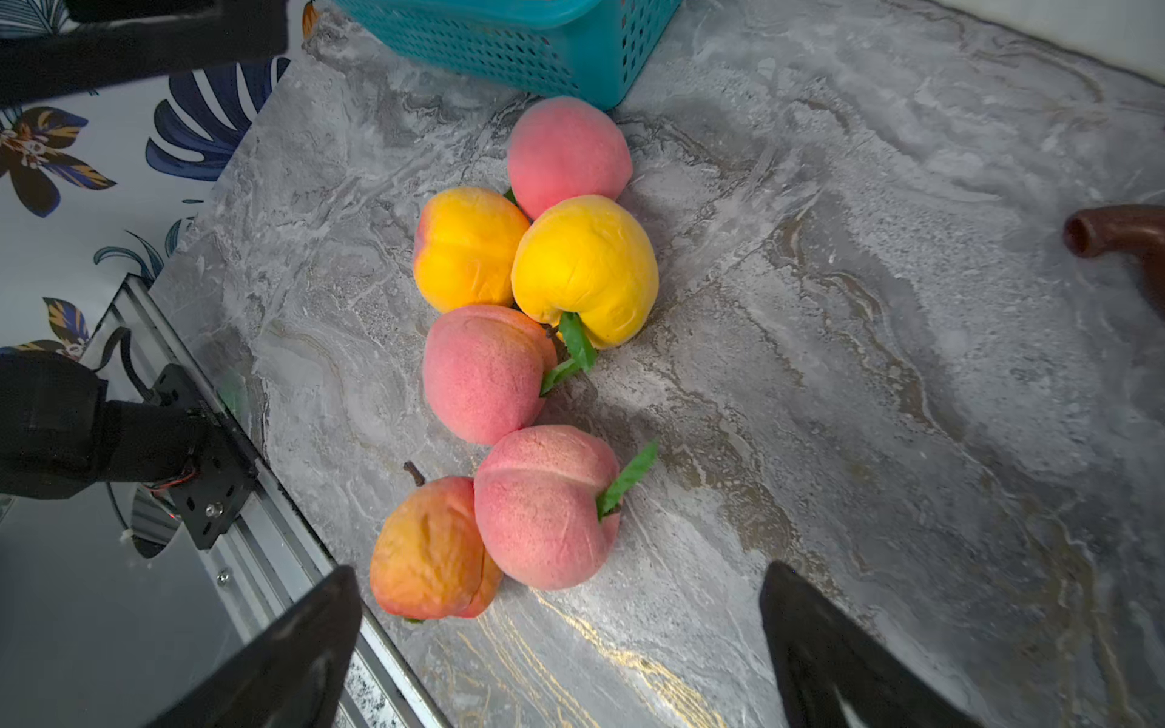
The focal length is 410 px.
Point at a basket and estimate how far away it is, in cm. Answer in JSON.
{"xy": [548, 47], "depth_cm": 25.5}
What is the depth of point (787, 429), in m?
0.215
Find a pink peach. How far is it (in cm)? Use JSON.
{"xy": [491, 355], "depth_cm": 21.0}
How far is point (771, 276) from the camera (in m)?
0.237
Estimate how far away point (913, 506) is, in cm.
18.8
